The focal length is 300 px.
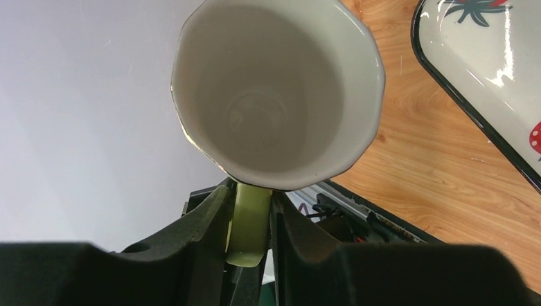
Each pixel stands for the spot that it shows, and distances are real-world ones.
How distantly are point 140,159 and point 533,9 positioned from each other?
0.678m

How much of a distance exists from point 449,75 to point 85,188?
0.700 metres

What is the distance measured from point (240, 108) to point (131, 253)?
0.295 feet

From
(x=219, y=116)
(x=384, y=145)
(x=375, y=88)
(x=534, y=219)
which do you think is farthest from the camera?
(x=384, y=145)

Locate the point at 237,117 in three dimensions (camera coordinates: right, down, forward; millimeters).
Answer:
(-16, -17, 143)

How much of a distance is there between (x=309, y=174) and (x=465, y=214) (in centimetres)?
30.3

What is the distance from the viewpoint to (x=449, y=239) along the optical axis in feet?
1.167

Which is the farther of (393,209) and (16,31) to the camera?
(16,31)

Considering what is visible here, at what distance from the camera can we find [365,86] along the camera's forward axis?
4.45 inches

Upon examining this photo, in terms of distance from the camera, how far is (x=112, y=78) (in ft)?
2.015

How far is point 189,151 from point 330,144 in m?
0.634

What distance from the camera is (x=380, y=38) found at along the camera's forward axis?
14.22 inches

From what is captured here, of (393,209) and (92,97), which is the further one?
(92,97)

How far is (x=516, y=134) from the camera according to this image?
9.80 inches

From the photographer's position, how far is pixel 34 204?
616 mm

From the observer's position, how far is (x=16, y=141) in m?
0.578

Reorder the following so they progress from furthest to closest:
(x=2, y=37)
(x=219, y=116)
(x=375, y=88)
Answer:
(x=2, y=37), (x=219, y=116), (x=375, y=88)

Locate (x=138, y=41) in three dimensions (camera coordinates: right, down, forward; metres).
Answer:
(-0.279, -0.236, 0.615)

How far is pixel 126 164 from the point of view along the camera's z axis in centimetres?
66.5

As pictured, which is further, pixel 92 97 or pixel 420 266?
pixel 92 97

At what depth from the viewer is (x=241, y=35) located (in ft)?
0.408

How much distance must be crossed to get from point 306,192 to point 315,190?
0.152 ft

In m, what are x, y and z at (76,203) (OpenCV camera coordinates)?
(-0.432, 0.113, 0.646)
